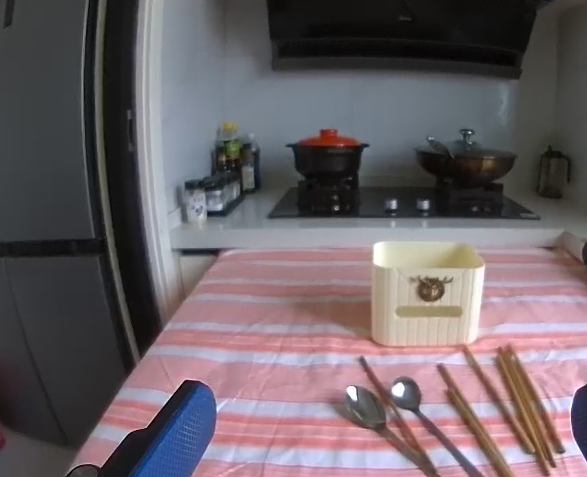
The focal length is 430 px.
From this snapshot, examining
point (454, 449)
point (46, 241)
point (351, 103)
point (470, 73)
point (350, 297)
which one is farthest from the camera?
point (351, 103)

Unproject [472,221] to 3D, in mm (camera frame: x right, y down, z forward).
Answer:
(461, -48, 1037)

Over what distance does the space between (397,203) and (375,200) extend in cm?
8.7

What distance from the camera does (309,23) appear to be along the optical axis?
1.279m

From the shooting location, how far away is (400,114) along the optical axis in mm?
1484

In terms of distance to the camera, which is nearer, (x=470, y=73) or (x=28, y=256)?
(x=28, y=256)

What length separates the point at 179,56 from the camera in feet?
3.573

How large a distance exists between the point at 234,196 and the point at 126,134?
455 mm

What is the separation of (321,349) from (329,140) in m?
0.783

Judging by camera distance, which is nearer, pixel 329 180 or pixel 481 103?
pixel 329 180

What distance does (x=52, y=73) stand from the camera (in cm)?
95.3

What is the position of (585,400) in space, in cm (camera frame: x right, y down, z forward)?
(7.2, 4.1, 8.3)

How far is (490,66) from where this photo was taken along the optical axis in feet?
4.273

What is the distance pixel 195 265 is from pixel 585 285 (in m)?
0.946

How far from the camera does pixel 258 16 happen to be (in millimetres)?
1450

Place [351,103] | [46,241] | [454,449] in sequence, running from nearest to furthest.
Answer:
1. [454,449]
2. [46,241]
3. [351,103]

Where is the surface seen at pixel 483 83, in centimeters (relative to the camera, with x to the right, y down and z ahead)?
(67.8, -59.5, 140.0)

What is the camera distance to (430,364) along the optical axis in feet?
1.792

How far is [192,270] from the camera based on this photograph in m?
1.119

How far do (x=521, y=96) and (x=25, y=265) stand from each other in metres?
1.809

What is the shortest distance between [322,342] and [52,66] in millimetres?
993

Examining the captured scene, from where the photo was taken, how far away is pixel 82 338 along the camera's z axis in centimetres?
115.9

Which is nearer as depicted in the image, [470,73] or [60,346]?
[60,346]
